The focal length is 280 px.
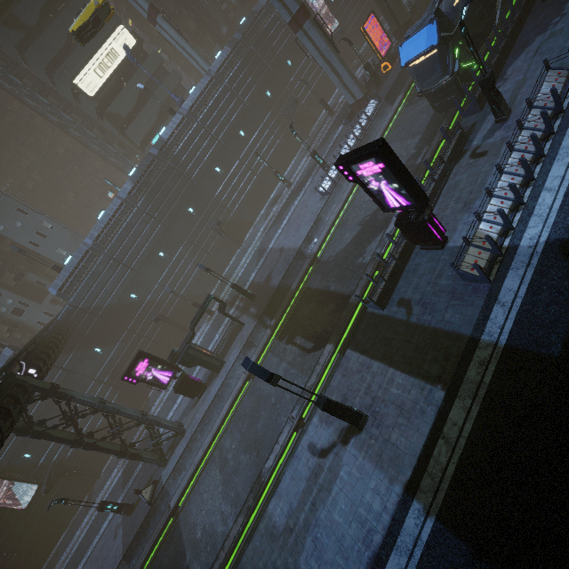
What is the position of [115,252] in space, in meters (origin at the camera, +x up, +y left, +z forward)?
(3.42, 17.84, 29.97)

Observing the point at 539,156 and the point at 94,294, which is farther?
the point at 94,294

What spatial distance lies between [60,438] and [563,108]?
31.8 meters

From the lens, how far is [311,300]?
67.3 ft

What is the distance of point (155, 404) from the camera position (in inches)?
1183

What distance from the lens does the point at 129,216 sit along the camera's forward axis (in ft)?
100

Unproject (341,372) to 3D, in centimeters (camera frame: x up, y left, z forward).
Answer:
(-421, -276, 1367)

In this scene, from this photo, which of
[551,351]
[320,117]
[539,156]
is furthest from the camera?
[320,117]

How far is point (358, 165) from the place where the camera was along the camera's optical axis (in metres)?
11.1

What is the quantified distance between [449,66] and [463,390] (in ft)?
60.1

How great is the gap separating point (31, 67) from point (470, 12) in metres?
48.0

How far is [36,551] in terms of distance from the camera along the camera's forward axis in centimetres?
2950

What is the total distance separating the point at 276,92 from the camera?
3703cm

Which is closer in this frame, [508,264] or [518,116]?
[508,264]

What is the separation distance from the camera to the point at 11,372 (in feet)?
52.9

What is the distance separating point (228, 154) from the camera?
1371 inches

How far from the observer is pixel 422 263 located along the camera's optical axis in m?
13.4

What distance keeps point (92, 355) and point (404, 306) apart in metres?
31.6

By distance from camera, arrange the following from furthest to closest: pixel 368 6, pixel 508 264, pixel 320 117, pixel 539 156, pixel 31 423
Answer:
1. pixel 368 6
2. pixel 320 117
3. pixel 31 423
4. pixel 539 156
5. pixel 508 264

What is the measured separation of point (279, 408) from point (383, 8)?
4020 cm

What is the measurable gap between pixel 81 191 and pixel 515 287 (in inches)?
2827

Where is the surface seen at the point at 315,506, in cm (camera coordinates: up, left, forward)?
(-873, -121, 1120)

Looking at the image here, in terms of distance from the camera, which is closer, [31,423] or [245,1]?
[31,423]
